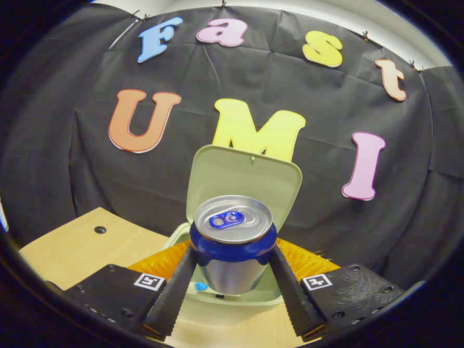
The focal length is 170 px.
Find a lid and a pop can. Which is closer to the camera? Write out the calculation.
Lid: at (231, 172), depth ≈ 27.9 cm
Pop can: at (231, 230), depth ≈ 10.1 cm
Compare the depths: 10.1 < 27.9
Closer to the camera: pop can
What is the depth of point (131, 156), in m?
0.58
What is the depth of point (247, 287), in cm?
11.9
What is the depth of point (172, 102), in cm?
57.8
